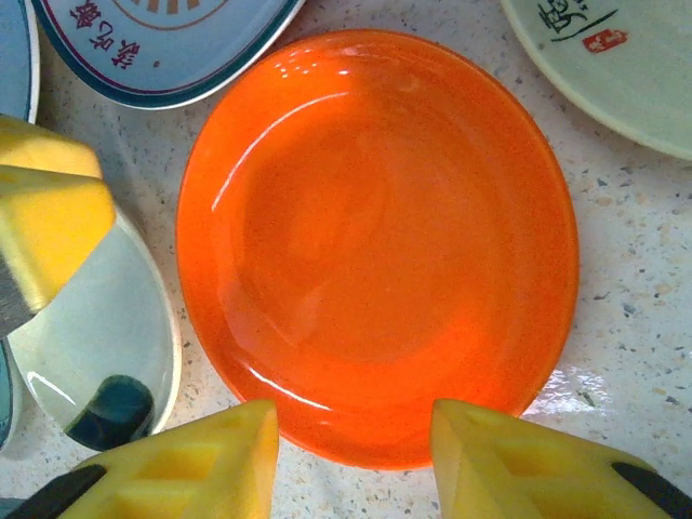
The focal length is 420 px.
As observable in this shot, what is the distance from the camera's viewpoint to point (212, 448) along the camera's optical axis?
70 millimetres

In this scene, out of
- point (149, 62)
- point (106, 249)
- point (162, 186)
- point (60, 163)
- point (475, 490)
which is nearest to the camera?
point (475, 490)

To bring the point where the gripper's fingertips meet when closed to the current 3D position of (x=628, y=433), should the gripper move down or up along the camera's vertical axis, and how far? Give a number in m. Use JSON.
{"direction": "down", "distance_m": 0.018}

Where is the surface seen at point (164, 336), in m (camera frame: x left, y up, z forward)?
(0.094, -0.037, 0.216)

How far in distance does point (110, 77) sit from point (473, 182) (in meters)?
0.164

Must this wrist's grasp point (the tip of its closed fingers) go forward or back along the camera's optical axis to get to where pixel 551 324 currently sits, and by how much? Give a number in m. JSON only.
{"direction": "forward", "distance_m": 0.028}

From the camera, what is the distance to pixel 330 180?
15.8 cm

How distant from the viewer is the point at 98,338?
24.5 centimetres

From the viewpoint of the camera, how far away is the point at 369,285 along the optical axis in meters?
0.158

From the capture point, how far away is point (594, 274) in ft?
0.416

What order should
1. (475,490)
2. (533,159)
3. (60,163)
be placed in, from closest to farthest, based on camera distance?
(475,490) → (533,159) → (60,163)

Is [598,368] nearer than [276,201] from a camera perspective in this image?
Yes

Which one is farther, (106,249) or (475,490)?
(106,249)

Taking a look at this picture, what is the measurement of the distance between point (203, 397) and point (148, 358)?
0.040 metres

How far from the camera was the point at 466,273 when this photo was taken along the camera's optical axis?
14.0cm

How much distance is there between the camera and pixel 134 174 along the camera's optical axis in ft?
0.693

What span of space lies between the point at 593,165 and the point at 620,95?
2.2cm

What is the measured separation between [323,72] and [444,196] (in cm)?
5.9

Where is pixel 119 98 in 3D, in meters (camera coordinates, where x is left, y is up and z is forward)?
(0.098, 0.071, 0.180)

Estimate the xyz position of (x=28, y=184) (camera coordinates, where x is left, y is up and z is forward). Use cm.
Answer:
(8.2, 2.0, 10.7)

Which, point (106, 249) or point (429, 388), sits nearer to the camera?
point (429, 388)

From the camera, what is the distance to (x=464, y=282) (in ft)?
0.463

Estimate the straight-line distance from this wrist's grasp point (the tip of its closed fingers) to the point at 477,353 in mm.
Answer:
64

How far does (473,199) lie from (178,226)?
118 mm

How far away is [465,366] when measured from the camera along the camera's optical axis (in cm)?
14.3

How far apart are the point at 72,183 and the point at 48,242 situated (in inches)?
0.73

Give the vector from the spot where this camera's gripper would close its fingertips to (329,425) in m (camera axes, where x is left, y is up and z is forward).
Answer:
(0.009, -0.029, 0.074)
